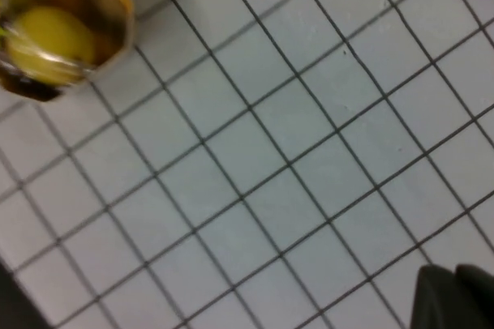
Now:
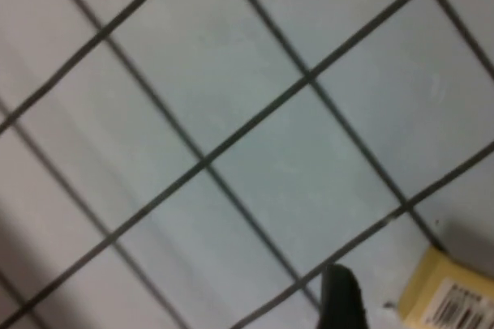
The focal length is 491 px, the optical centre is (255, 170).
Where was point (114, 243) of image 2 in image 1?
out of view
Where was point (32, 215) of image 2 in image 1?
out of view
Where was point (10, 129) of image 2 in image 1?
out of view
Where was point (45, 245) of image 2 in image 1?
out of view
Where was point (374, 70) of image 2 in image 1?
out of view
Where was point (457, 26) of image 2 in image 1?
out of view
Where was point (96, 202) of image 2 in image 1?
out of view
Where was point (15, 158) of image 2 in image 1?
out of view
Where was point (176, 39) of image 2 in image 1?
out of view
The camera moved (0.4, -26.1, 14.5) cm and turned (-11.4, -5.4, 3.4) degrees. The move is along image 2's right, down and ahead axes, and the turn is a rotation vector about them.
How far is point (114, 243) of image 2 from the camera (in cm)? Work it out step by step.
Same point in image 1: out of view, so can't triangulate
Depth: about 20.0 cm
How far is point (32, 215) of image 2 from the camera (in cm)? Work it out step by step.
Same point in image 1: out of view, so can't triangulate
Depth: about 20.1 cm
